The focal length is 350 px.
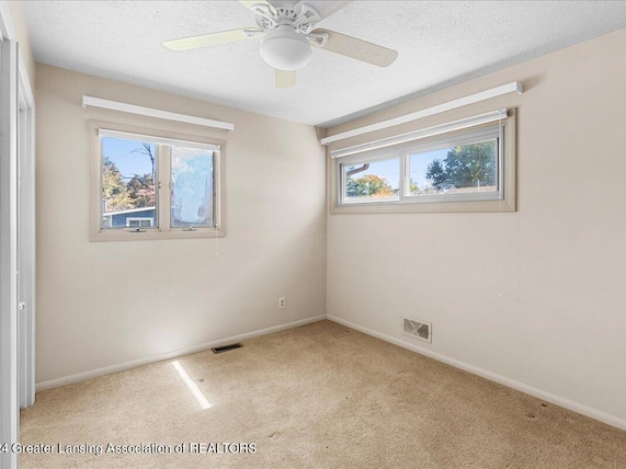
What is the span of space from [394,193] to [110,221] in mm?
2519

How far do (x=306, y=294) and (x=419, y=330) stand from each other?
4.52ft

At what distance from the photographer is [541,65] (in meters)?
2.27

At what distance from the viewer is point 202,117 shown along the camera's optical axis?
319cm

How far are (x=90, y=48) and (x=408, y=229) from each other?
8.97 feet

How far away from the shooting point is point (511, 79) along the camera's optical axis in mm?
2426

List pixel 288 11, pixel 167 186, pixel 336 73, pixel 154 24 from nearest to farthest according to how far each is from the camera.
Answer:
1. pixel 288 11
2. pixel 154 24
3. pixel 336 73
4. pixel 167 186

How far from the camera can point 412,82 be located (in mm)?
2737

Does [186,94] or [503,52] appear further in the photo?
[186,94]

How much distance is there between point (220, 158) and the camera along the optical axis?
10.9 ft

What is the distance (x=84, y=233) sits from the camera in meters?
2.69

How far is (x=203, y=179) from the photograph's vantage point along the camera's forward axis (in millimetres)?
3292

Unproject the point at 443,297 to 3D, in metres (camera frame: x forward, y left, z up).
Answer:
(2.92, -1.12, -0.54)

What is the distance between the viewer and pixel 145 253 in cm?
296

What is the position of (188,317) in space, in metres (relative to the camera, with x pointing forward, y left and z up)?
(3.18, 1.12, -0.74)

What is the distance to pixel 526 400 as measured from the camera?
228 cm

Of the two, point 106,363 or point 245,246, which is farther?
point 245,246

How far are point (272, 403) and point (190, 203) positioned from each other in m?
1.88

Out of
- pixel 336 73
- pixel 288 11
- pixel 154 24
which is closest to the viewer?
pixel 288 11

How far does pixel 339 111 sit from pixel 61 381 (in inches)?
127

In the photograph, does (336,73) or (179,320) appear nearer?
(336,73)

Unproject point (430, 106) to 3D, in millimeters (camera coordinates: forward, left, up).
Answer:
(2954, -1015, 1102)

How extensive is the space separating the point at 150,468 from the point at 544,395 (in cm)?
243
